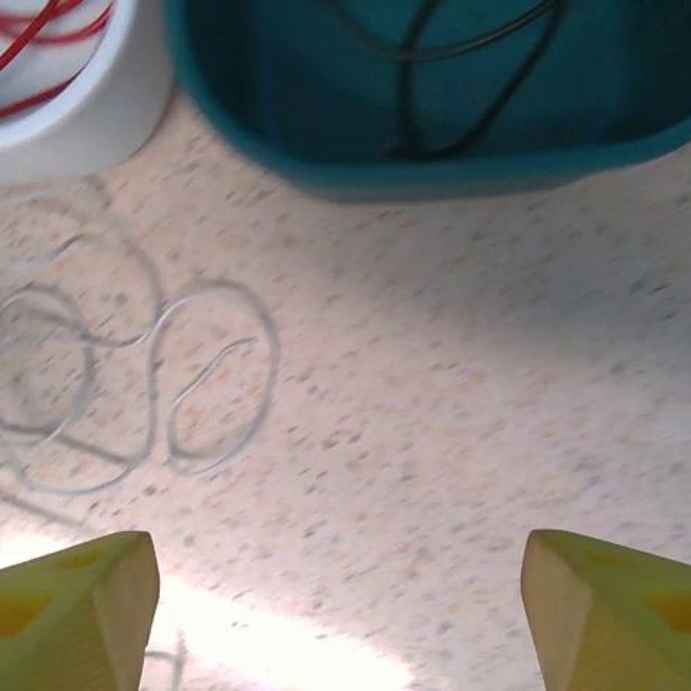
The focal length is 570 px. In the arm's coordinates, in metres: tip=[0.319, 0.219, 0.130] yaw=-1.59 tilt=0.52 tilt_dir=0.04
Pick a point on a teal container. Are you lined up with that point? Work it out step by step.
Teal container: at (635, 78)
Going straight down, the gripper lands at: (350, 462)
Error right in the image: about 0.102 m
Error up in the image: about 0.135 m
Image right, in the arm's axes = (cos(yaw), sin(yaw)) = (cos(-1.59), sin(-1.59)) = (-0.019, -1.000)
Image up, in the arm's axes = (-sin(yaw), cos(yaw)) = (1.000, -0.019)
Move = error right * image right + error up * image up = 0.102 * (-0.019, -1.000) + 0.135 * (1.000, -0.019) = (0.133, -0.105) m
Target = tip + move = (0.319, 0.219) + (0.133, -0.105) = (0.452, 0.114) m
Distance to move = sqrt(0.133^2 + (-0.105)^2) = 0.169 m
Lined up (within 0.02 m)? 0.169 >= 0.02, so no
